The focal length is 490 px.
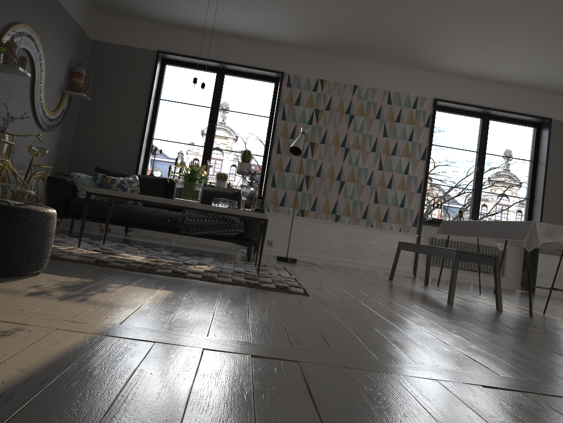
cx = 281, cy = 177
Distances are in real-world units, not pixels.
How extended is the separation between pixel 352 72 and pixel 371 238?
7.98 feet

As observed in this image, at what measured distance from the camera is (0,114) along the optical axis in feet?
15.7

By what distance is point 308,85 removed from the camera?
23.3 ft

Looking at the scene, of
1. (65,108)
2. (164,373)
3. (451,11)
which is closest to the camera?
(164,373)

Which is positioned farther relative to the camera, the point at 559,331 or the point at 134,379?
the point at 559,331

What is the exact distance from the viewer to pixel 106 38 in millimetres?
6913

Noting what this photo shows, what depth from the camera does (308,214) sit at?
6.93 m

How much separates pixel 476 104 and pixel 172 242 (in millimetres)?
4848

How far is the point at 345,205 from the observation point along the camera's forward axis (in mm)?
6989

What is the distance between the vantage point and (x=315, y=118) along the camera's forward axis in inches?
278

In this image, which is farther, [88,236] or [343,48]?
[343,48]

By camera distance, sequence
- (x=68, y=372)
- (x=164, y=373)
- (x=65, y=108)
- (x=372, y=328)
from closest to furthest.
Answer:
(x=68, y=372) → (x=164, y=373) → (x=372, y=328) → (x=65, y=108)

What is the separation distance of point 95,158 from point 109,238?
5.76ft

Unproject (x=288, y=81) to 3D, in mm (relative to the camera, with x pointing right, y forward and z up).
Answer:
(108, 7075, 1408)

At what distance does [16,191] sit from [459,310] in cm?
377

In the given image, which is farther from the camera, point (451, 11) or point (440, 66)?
point (440, 66)

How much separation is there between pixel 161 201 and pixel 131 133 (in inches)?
129

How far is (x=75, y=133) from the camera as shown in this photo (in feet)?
22.2

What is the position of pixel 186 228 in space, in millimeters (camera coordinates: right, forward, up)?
(-993, 5065, -521)

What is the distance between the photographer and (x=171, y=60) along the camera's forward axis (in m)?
7.16

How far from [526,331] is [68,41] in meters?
5.87

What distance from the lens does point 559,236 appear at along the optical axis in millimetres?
4031

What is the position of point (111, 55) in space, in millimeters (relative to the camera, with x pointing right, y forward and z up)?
(-2414, 6900, 1732)
